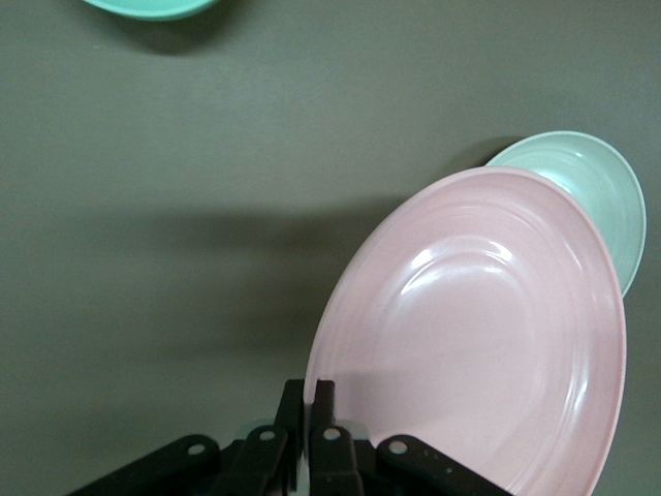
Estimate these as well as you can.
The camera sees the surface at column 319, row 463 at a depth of 10.1 centimeters.
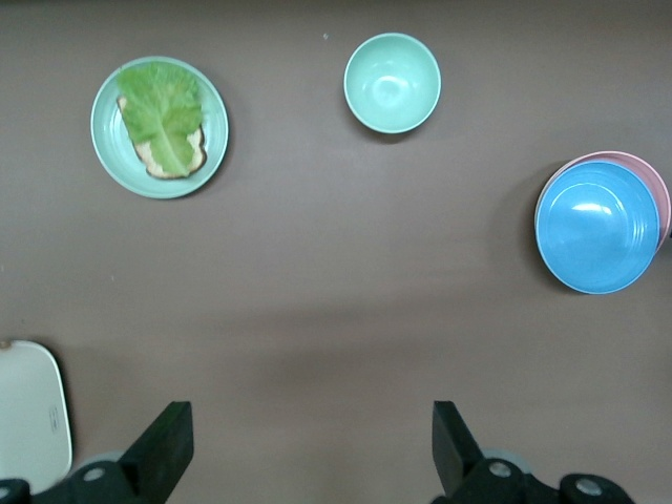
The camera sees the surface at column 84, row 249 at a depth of 63.0 centimeters.
